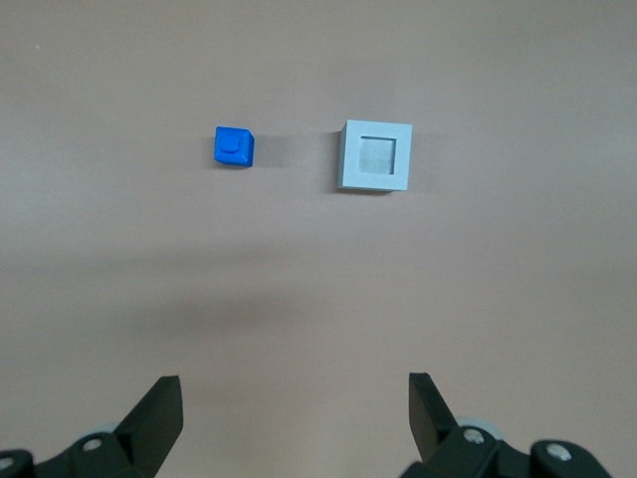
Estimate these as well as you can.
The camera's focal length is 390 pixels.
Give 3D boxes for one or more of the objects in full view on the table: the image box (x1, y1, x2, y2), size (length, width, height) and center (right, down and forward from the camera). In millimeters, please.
- blue cube: [214, 126, 255, 167], [48, 48, 79], [-118, -129, 552] mm

